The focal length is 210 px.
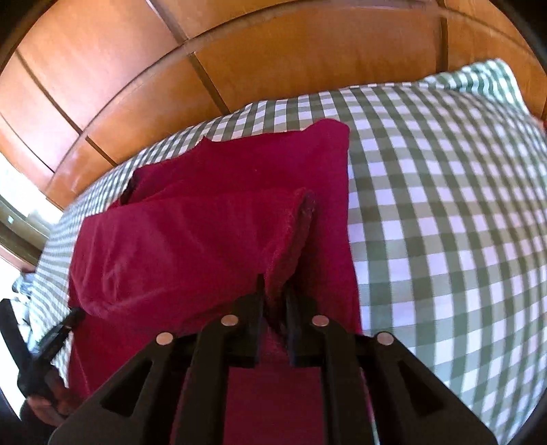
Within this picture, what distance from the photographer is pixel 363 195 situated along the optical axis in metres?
0.156

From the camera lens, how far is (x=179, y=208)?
0.169 meters

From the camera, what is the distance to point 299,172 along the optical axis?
166mm

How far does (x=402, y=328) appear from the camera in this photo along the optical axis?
0.104 metres

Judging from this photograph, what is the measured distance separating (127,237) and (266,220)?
146 mm

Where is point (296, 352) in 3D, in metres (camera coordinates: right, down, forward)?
(0.009, 0.043, 0.063)

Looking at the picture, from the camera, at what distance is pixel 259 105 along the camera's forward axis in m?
0.276

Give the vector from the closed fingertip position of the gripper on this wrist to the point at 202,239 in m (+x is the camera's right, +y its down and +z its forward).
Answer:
(-0.051, -0.028, 0.021)

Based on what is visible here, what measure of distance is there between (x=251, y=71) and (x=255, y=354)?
357 mm

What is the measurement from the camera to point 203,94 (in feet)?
1.012

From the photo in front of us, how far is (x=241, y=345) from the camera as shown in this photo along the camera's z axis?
6.6 cm

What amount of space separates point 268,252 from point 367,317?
7.8cm

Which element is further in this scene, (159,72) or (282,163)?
(159,72)

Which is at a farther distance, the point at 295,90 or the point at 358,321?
the point at 295,90

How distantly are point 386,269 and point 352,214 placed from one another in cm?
5.0

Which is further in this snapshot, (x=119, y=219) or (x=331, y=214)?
(x=119, y=219)

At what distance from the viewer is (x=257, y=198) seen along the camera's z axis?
0.513 feet

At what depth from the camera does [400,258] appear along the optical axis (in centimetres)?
12.5

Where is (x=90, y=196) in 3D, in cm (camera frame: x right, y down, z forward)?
(-49.9, -8.6, 42.1)

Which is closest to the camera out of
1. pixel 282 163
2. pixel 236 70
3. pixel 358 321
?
pixel 358 321

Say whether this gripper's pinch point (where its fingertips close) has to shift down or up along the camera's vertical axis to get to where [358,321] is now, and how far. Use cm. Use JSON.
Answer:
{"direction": "down", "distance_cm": 2.2}

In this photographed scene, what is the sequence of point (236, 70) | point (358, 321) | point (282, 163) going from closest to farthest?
point (358, 321)
point (282, 163)
point (236, 70)

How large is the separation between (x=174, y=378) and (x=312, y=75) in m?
0.371

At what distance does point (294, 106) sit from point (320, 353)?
0.894 ft

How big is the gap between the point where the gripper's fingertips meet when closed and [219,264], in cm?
3.8

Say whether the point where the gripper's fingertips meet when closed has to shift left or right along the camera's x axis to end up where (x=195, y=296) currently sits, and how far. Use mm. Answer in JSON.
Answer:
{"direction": "left", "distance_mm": 51}

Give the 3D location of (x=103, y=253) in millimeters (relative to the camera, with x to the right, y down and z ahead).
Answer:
(-190, 30, 183)
